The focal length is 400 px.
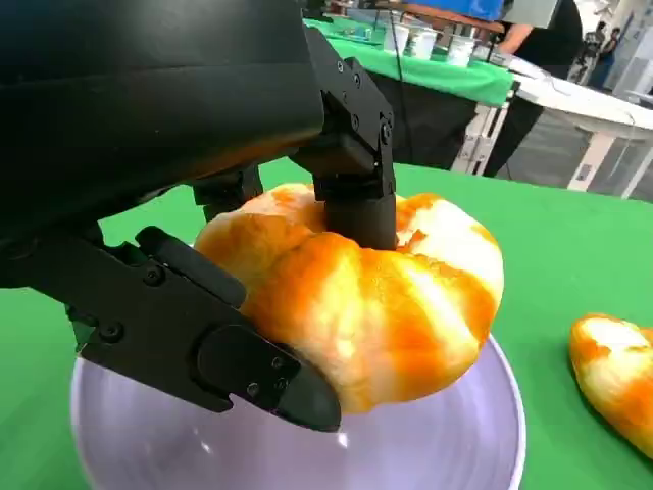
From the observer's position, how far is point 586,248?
1.306 ft

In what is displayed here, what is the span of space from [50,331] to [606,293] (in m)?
0.39

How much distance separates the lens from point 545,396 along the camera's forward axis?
22.3 centimetres

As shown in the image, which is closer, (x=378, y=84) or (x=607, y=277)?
(x=607, y=277)

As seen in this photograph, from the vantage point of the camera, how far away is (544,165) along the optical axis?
3210 mm

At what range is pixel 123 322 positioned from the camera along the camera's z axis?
77 mm

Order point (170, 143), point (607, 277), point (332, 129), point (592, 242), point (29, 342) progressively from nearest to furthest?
1. point (170, 143)
2. point (332, 129)
3. point (29, 342)
4. point (607, 277)
5. point (592, 242)

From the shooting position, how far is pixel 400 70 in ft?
2.83

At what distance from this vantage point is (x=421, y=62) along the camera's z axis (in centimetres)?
86.1

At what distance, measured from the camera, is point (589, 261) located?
0.38 meters

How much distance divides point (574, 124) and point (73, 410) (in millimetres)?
1209

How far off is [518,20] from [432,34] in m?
0.43

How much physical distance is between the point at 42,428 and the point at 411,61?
0.89m

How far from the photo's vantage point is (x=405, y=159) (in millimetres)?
978

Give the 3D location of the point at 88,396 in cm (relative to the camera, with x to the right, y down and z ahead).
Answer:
(-9.1, 5.6, 14.8)

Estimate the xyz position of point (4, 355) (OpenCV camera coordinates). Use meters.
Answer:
(-0.153, 0.051, 0.186)

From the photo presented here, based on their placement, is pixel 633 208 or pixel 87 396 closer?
pixel 87 396

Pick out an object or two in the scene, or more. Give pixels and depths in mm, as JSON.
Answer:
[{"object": "bread", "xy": [617, 373], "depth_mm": 204}]
